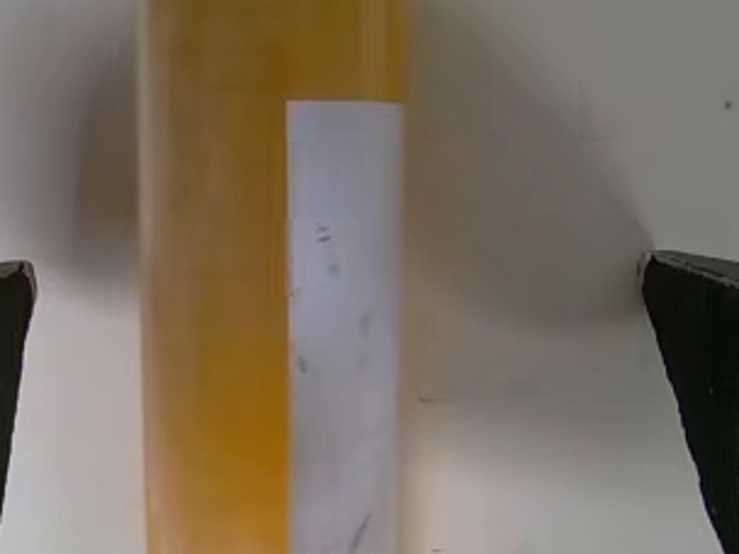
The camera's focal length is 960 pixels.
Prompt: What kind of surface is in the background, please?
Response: A plain, off-white surface with a few small marks.

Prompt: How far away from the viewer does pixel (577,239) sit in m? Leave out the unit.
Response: 0.116

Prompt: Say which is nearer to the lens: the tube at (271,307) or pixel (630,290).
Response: tube at (271,307)

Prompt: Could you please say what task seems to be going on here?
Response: The gripper seems to be positioned with its open jaws on either side of an amber, tube-like object, perhaps to pick it up or just after releasing it.

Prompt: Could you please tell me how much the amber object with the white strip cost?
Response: I'm sorry, but its price can't be told from the photo.

